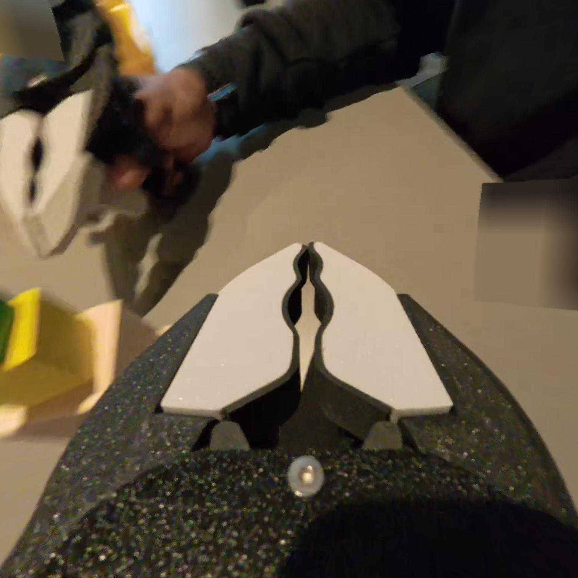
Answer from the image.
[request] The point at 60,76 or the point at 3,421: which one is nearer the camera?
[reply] the point at 3,421
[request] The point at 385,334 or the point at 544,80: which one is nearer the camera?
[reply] the point at 385,334
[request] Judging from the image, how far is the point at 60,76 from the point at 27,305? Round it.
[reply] 6 inches
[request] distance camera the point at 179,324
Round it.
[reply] 3 inches
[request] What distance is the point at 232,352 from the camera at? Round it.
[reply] 3 inches
